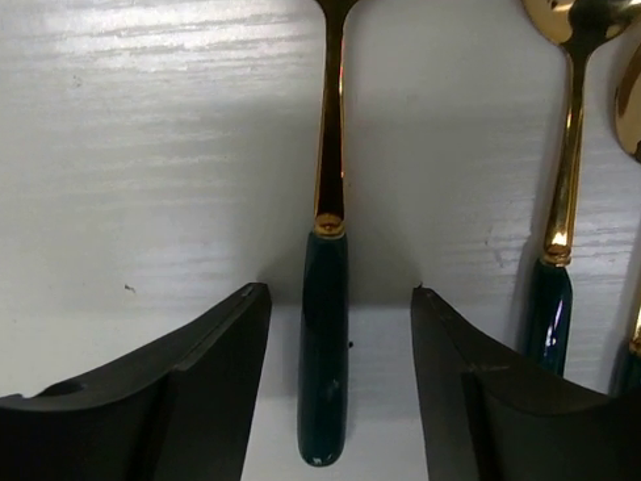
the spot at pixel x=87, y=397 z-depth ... 71 millimeters
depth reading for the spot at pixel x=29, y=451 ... 50 millimeters
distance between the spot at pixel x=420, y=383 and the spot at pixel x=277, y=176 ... 64 millimeters
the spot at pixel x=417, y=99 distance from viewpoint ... 127 millimeters
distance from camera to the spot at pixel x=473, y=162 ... 132 millimeters
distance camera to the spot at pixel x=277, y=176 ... 137 millimeters
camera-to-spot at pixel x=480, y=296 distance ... 149 millimeters
